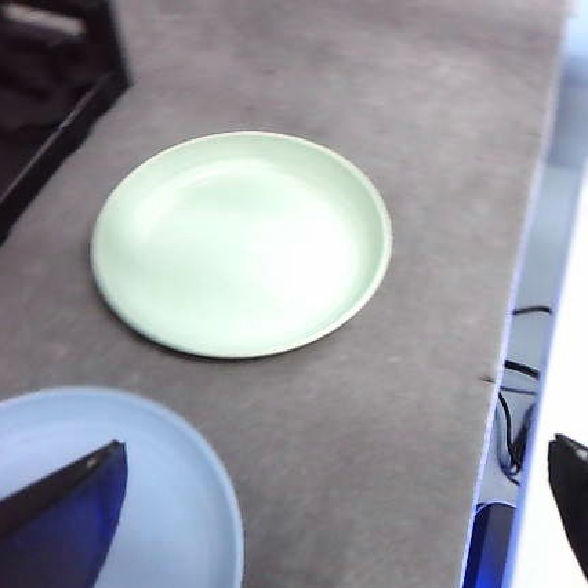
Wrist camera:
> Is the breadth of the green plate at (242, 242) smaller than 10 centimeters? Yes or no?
No
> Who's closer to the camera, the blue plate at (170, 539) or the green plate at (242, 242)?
It's the blue plate.
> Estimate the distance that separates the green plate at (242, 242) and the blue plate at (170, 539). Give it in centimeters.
My estimate is 21.3 centimeters.
